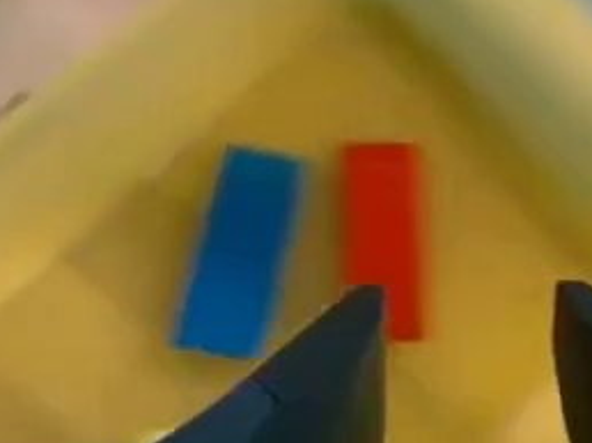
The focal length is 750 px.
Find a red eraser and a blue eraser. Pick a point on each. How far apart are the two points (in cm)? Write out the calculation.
Red eraser: at (384, 237), depth ≈ 18.0 cm
Blue eraser: at (237, 251), depth ≈ 17.3 cm
Gap across the image ≈ 3.4 cm
Depth gap = 18.0 − 17.3 = 0.7 cm
Straight-line distance = √(gap across the image² + depth gap²) = √(3.4² + 0.7²) = 3.5 cm
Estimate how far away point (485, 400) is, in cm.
18.7
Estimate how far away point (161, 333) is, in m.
0.170
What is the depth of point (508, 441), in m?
0.188
